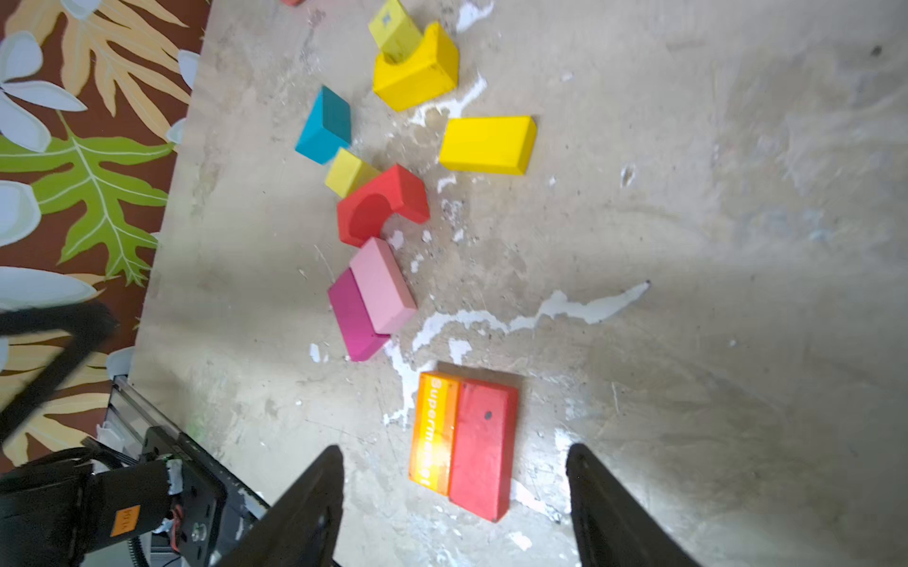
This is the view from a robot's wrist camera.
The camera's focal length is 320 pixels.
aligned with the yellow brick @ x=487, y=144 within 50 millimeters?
No.
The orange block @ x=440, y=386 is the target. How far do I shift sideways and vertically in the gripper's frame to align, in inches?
0.2 inches to the left; 1.8 inches down.
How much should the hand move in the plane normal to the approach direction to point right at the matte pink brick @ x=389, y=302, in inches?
1.6 inches to the left; 0.8 inches down.
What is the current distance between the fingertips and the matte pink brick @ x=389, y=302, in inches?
About 5.2 inches.
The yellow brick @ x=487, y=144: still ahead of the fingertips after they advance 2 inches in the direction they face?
Yes.
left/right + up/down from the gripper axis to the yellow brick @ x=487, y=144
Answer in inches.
0.9 inches to the right; 2.8 inches up.
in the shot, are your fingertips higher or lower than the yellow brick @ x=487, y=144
Lower.
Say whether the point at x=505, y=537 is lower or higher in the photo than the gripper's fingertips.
Lower.
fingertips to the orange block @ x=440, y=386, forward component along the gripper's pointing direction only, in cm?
Approximately 7.8 centimeters.
